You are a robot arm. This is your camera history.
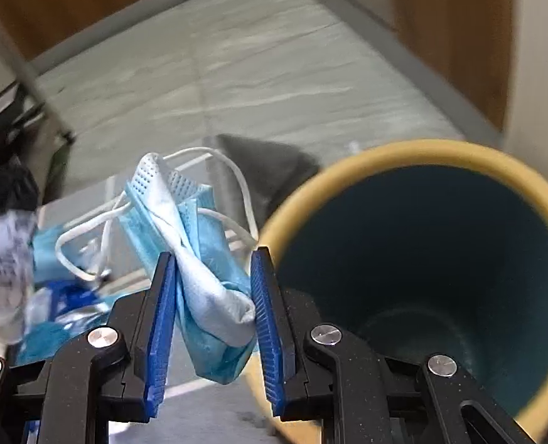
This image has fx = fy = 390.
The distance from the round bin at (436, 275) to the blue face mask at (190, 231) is fourteen inches.
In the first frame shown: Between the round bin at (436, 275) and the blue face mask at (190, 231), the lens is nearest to the blue face mask.
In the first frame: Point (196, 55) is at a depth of forty-four inches.
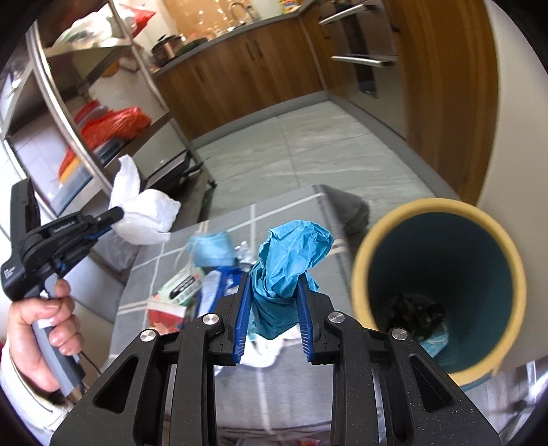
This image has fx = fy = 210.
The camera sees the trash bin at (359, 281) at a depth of nine inches.
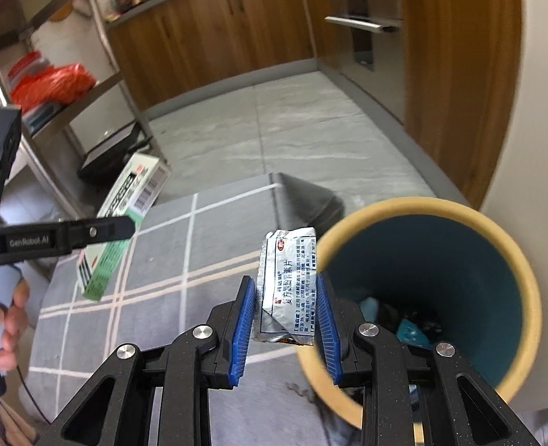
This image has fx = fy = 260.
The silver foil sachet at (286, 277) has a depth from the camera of five inches.
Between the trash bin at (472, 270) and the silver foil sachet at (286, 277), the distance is eleven inches.
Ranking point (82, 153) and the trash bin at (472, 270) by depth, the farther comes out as point (82, 153).
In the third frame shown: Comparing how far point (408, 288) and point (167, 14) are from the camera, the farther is point (167, 14).
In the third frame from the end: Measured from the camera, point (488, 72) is eighteen inches away.
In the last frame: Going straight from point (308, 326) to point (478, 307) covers eleven inches.
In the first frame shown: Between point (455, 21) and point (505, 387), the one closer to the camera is point (505, 387).
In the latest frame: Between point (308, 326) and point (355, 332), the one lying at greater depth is point (308, 326).
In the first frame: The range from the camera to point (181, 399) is eleven inches.
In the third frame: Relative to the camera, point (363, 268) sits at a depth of thirteen inches.
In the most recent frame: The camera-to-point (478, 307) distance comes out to ten inches.
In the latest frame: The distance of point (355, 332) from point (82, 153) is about forty-nine inches.
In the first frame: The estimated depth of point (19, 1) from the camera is forty-seven inches.
